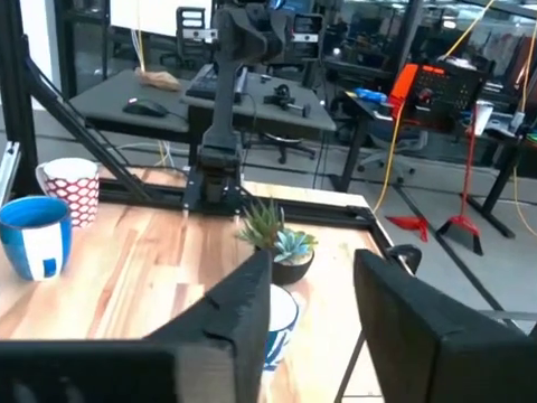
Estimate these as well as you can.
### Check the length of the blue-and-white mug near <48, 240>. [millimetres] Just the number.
120

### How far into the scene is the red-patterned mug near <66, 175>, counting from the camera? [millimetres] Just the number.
598

